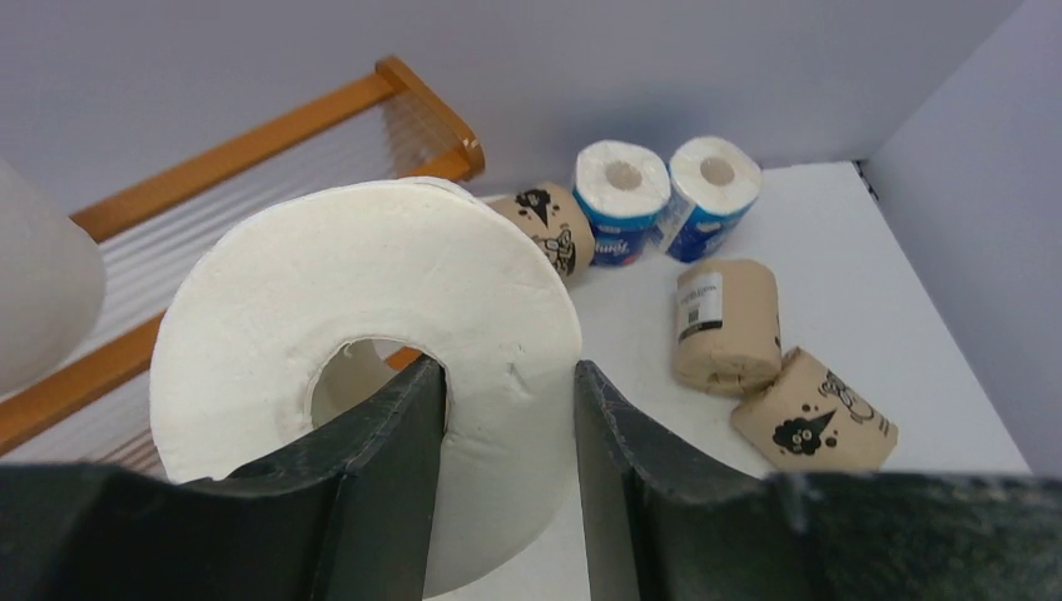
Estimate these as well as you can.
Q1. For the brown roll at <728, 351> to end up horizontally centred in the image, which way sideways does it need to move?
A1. left

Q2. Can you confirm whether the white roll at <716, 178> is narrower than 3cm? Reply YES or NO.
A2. NO

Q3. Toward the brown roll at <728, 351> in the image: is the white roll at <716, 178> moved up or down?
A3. down

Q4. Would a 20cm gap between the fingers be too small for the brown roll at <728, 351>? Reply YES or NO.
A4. NO

